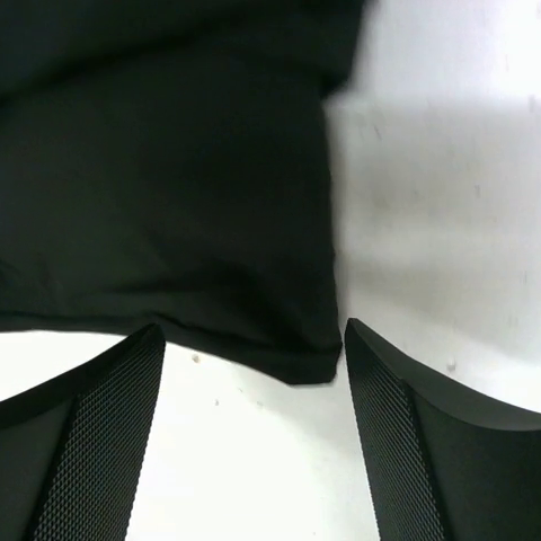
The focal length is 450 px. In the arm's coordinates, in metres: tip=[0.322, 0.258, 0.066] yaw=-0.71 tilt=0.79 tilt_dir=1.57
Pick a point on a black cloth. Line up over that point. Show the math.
Black cloth: at (116, 160)
Where the gripper would land: (311, 295)
Error right in the image ≈ -0.087 m
Error up in the image ≈ 0.053 m
Image right, in the arm's axes = (cos(yaw), sin(yaw)) = (cos(-0.71), sin(-0.71)) = (0.758, -0.652)
Image up, in the arm's axes = (-sin(yaw), cos(yaw)) = (0.652, 0.758)
Move = error right × image right + error up × image up = -0.087 × (0.758, -0.652) + 0.053 × (0.652, 0.758) = (-0.031, 0.097) m
Target = tip + move = (0.322, 0.258) + (-0.031, 0.097) = (0.291, 0.355) m
Length of the move = √((-0.031)² + 0.097²) = 0.102 m
Lined up already (within 0.02 m)? 0.102 ≥ 0.02, so no
